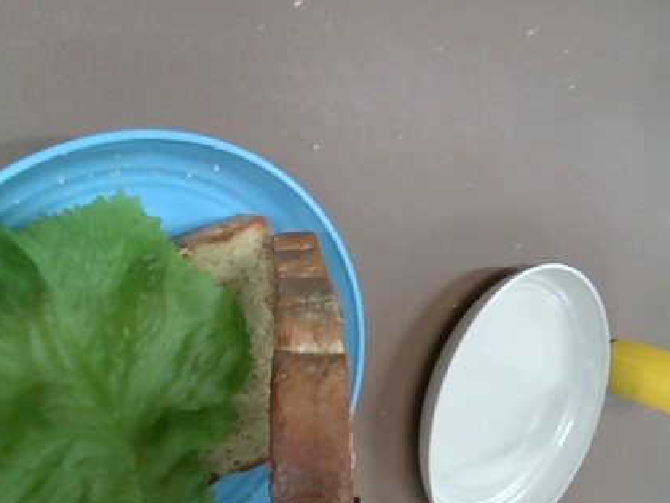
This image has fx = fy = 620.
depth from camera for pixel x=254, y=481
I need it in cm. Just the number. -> 29.5
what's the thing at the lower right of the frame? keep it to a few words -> small pan with yellow handle
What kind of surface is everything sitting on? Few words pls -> plain grayish-brown tabletop
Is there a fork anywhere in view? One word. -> No
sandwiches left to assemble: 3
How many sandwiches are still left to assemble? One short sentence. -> There are 3 sandwiches left to assemble.
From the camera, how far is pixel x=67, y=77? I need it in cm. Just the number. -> 23.4
